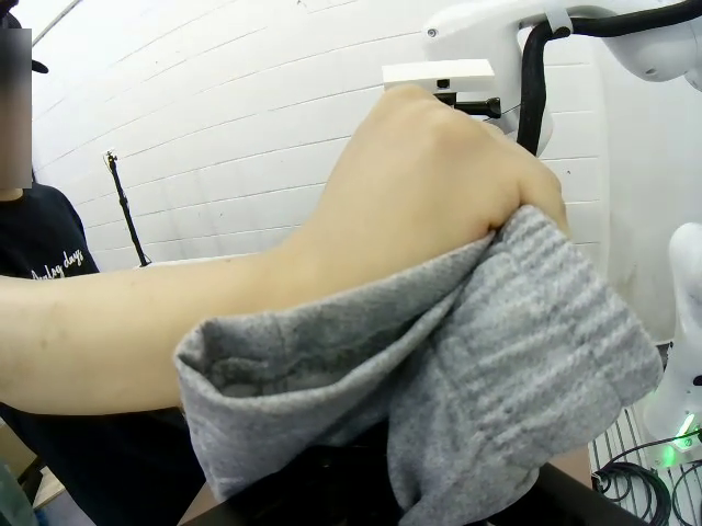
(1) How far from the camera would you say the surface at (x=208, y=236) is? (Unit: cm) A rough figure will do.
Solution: 215 centimetres
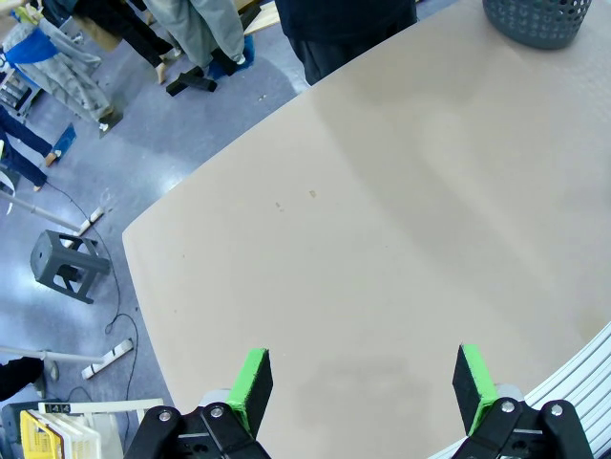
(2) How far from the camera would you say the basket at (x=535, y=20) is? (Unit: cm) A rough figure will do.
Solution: 38 centimetres
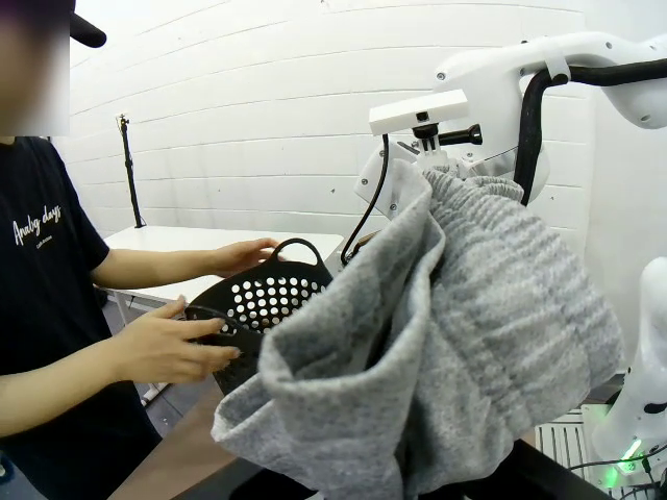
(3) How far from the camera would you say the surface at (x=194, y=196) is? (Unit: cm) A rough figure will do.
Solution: 214 centimetres
